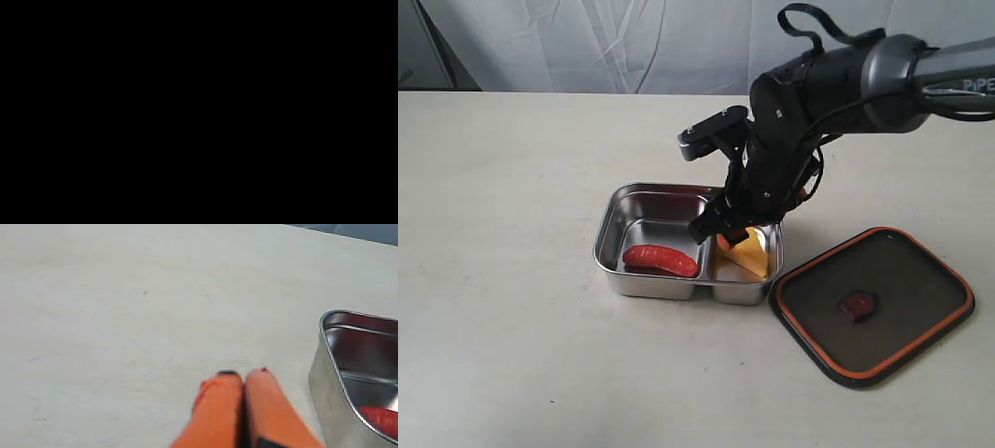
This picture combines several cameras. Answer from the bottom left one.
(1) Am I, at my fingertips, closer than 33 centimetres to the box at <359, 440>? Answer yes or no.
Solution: yes
